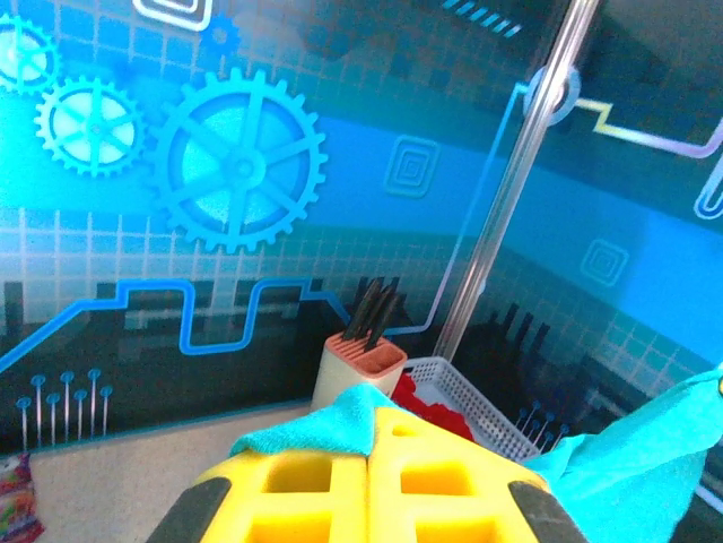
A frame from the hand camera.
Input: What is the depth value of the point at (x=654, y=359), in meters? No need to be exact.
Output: Roughly 0.77 m from the viewpoint.
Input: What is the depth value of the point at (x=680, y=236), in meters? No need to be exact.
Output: Roughly 0.73 m from the viewpoint.
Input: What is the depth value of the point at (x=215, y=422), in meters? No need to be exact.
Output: Roughly 0.85 m from the viewpoint.
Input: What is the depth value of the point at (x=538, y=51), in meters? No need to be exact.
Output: Roughly 0.89 m from the viewpoint.
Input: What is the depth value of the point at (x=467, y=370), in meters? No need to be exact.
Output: Roughly 1.13 m from the viewpoint.
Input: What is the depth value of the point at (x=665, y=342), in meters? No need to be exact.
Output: Roughly 0.75 m from the viewpoint.
